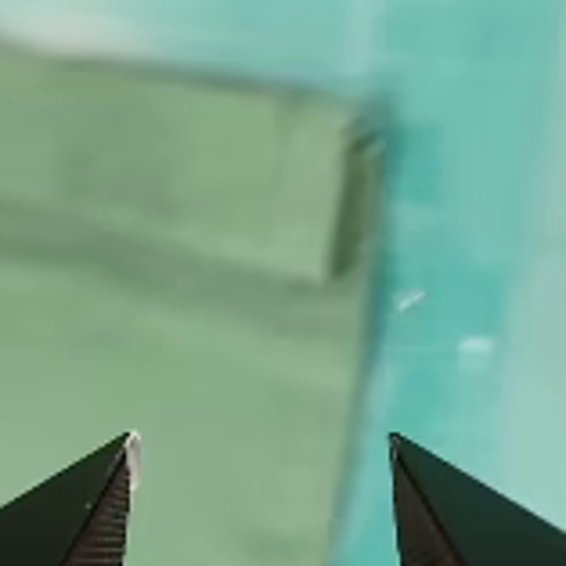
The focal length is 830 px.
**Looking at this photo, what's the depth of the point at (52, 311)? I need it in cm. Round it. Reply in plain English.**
The camera sees the point at (52, 311) at a depth of 34 centimeters.

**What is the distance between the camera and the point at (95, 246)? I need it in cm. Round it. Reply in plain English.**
The point at (95, 246) is at a depth of 33 centimeters.

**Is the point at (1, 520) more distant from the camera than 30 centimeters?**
No.

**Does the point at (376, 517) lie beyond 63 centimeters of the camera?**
No.

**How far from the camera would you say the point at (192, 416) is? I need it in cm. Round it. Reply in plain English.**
The estimated depth of the point at (192, 416) from the camera is 34 centimeters.

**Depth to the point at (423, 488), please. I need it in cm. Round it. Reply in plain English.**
The camera sees the point at (423, 488) at a depth of 15 centimeters.

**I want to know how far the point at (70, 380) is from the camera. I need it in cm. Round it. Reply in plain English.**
From the lens, the point at (70, 380) is about 34 centimeters away.

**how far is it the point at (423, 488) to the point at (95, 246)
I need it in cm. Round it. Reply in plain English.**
The point at (95, 246) lies at a distance from the point at (423, 488) of about 21 centimeters.

